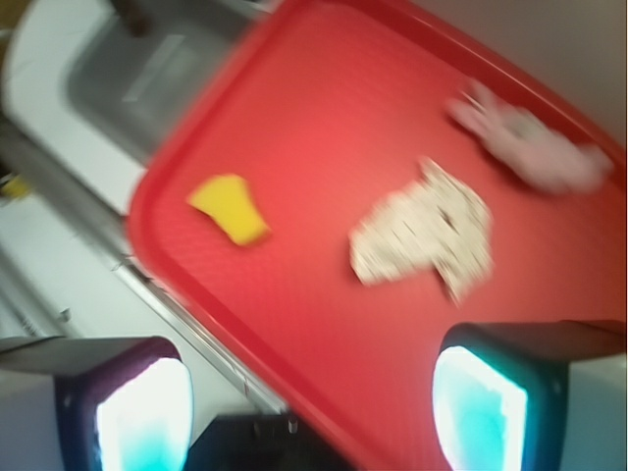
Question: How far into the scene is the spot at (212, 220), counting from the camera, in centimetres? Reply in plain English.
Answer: Seen from the camera, the spot at (212, 220) lies at a depth of 27.9 centimetres.

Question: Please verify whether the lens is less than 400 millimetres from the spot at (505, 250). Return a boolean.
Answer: True

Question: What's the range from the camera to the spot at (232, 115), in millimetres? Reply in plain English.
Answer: Relative to the camera, the spot at (232, 115) sits at a depth of 288 millimetres.

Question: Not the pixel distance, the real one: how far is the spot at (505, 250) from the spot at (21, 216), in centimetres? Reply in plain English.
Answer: Going straight from the spot at (505, 250) to the spot at (21, 216) covers 45.2 centimetres.

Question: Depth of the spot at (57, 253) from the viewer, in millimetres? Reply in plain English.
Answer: From where the picture was taken, the spot at (57, 253) is about 299 millimetres away.

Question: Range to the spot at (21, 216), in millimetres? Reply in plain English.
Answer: From the lens, the spot at (21, 216) is about 305 millimetres away.

